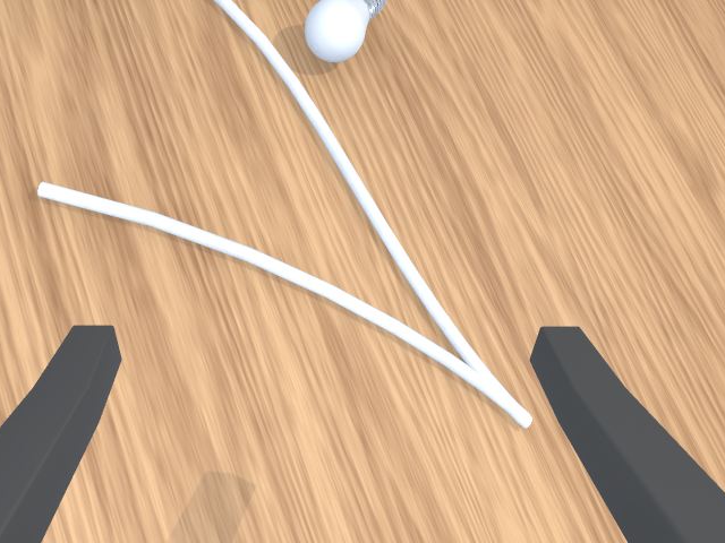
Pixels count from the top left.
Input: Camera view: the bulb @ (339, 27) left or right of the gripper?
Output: right
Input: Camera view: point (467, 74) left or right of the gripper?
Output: right
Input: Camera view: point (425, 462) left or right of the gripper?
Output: right
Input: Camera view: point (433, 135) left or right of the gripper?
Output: right
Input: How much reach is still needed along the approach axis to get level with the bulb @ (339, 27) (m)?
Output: 0.154 m
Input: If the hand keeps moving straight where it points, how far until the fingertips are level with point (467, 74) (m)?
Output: 0.183 m
